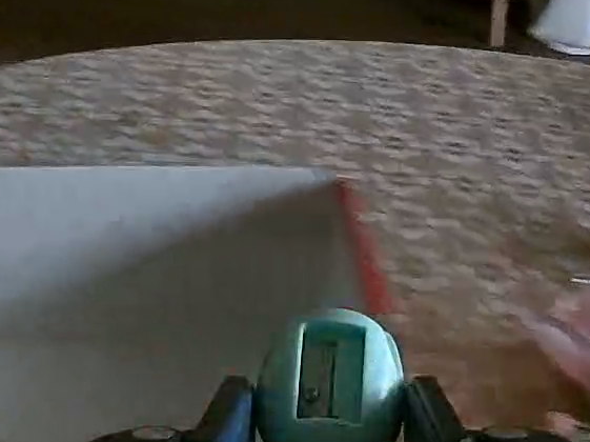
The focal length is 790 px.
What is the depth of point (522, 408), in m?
0.414
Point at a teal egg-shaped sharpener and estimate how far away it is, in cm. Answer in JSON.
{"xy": [327, 392], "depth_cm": 13.5}
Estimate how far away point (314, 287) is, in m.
0.408
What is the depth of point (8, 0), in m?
1.737
